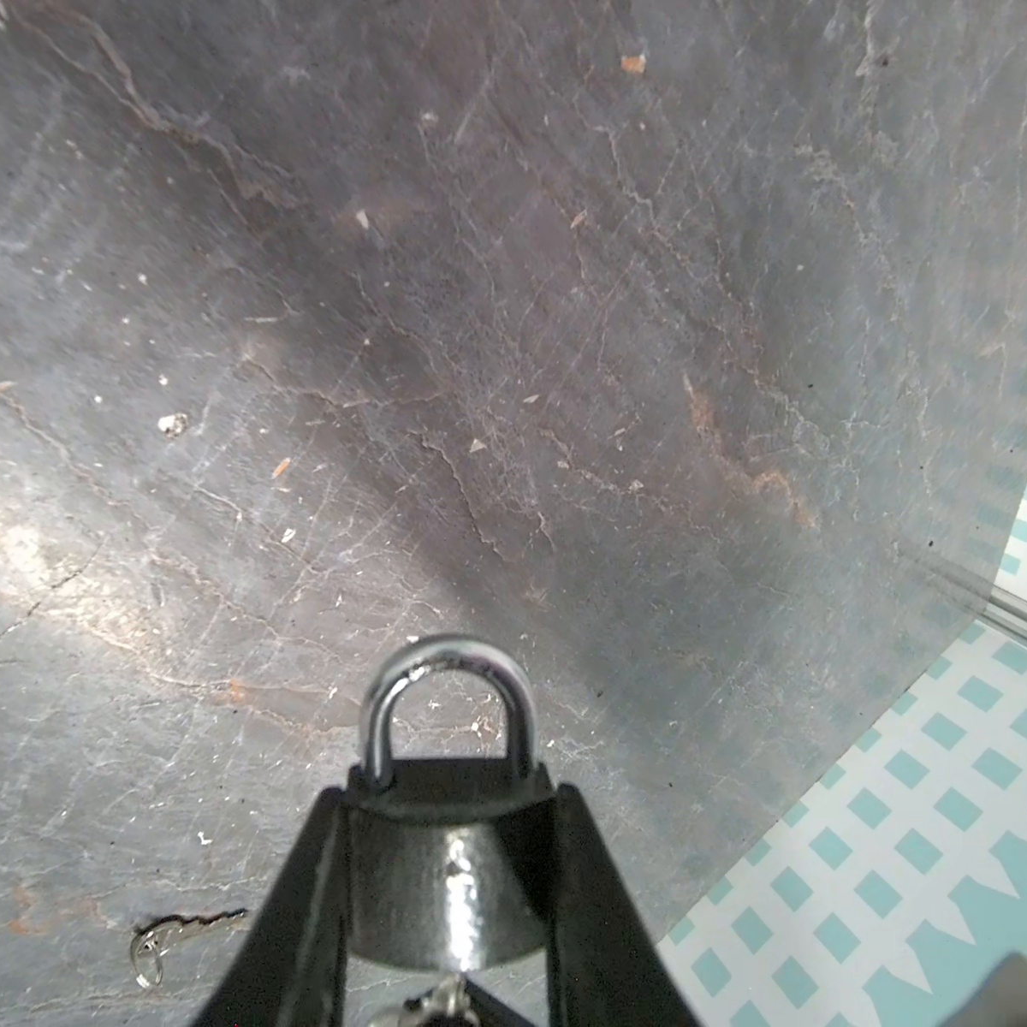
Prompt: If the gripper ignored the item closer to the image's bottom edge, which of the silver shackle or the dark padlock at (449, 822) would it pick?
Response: the silver shackle

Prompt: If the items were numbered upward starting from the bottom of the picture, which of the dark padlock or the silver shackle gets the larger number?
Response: the silver shackle

